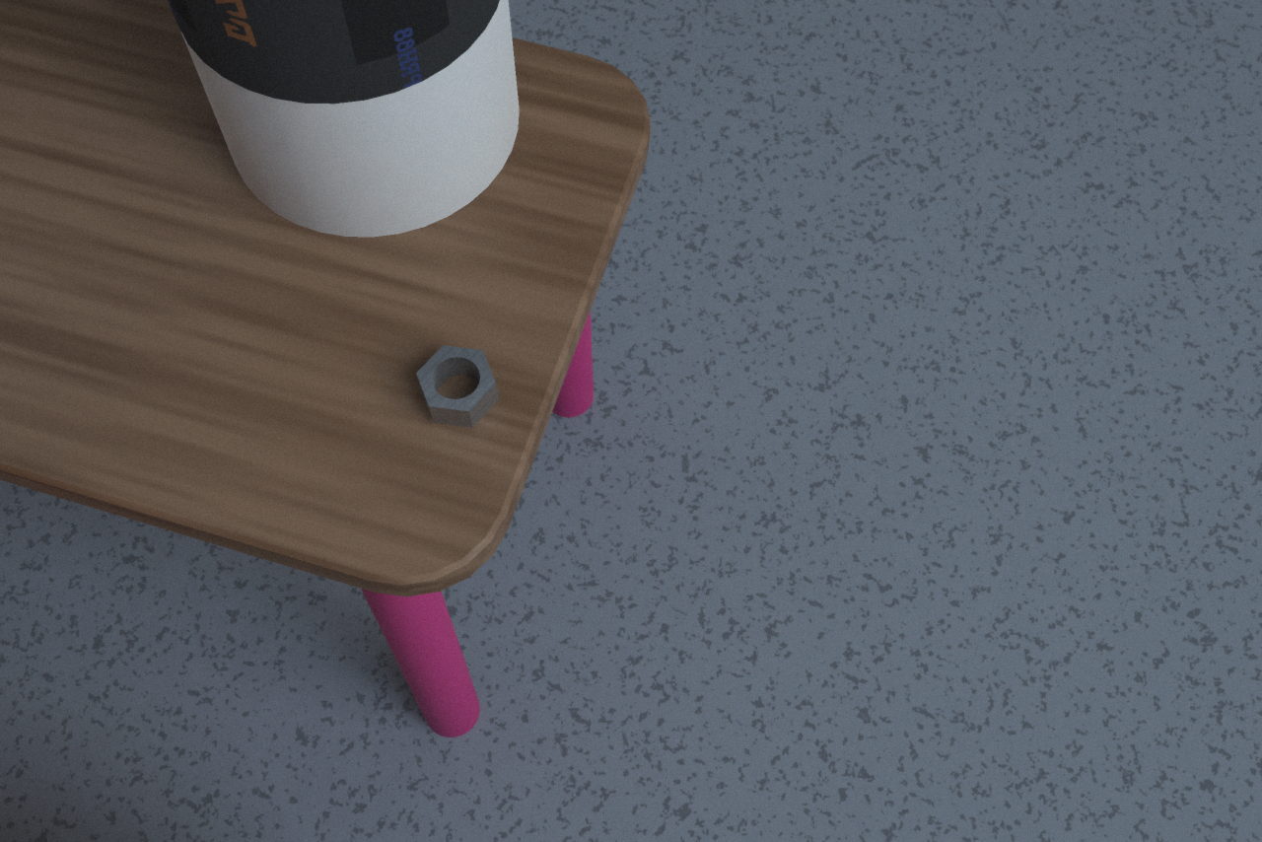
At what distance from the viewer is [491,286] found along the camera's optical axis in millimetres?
264

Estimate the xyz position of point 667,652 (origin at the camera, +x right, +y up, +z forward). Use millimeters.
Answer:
(10, -63, 372)

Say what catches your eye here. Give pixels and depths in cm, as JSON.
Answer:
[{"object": "nut", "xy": [453, 367], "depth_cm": 25.2}]

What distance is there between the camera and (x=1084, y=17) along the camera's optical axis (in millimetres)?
478

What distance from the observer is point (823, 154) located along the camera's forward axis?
17.71 inches

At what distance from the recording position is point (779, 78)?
1.523ft

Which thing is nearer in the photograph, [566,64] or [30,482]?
[30,482]

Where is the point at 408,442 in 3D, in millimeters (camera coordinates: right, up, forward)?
(-41, -4, 249)

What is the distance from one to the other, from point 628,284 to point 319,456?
7.62 inches

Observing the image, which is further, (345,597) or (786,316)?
(786,316)

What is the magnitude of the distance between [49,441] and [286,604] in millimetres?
138

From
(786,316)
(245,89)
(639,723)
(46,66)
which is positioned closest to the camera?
(245,89)

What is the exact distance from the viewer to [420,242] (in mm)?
269

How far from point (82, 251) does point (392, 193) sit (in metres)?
0.064

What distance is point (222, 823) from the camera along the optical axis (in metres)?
0.351

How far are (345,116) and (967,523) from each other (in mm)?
227

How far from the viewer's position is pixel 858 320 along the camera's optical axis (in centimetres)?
42.1

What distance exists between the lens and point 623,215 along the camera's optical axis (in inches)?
10.95
